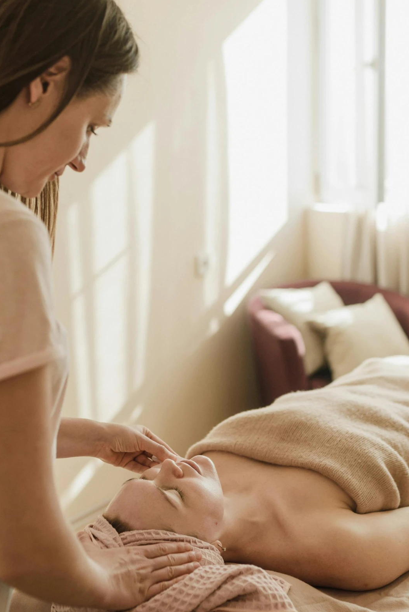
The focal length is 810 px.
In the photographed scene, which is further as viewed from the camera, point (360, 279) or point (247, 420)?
point (360, 279)

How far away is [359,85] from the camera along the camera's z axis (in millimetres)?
4185

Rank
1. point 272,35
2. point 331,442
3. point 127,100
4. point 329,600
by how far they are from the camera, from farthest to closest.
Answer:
point 272,35 → point 127,100 → point 331,442 → point 329,600

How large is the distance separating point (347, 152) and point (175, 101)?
4.24 ft

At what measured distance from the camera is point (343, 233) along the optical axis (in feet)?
14.3

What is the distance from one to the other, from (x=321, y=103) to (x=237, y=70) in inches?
30.2

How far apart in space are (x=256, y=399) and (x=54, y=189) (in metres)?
3.01

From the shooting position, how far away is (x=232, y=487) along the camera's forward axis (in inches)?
73.3

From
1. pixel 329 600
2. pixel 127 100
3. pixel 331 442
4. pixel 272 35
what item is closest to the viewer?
pixel 329 600

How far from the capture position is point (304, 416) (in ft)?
6.41

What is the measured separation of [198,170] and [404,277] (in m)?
1.21

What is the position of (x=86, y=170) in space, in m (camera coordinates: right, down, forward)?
(-0.46, -0.53, 3.13)

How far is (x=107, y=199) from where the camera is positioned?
318 cm

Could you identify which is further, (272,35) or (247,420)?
(272,35)

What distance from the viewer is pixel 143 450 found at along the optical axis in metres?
1.60

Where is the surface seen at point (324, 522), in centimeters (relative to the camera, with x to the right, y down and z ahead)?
(25, 44, 165)

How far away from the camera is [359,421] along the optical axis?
6.60ft

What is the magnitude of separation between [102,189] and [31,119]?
2.27m

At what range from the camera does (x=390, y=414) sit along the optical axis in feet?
6.71

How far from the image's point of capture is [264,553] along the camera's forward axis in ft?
5.45

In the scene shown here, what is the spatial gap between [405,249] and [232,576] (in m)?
2.98

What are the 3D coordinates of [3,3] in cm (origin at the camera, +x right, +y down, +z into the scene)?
(-22, -33, 89)

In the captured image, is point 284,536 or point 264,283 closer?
point 284,536
